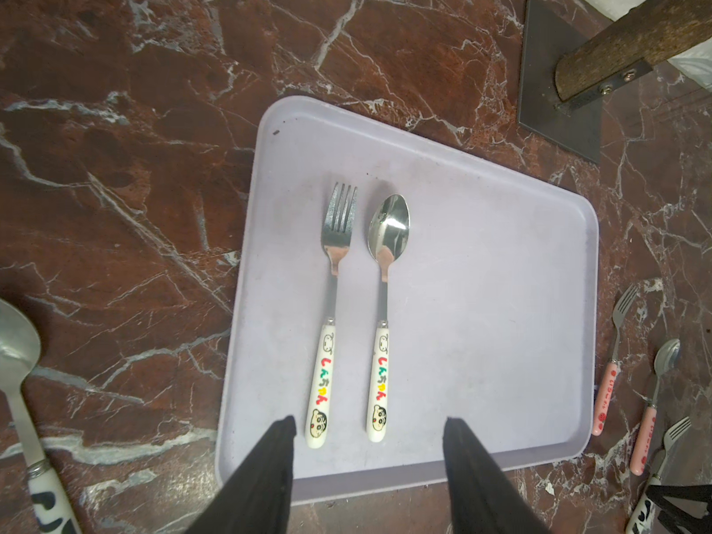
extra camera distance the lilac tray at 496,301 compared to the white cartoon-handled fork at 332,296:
60mm
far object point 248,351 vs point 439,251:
Point 439,251
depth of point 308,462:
219mm
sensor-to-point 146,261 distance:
194mm
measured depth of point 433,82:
280mm
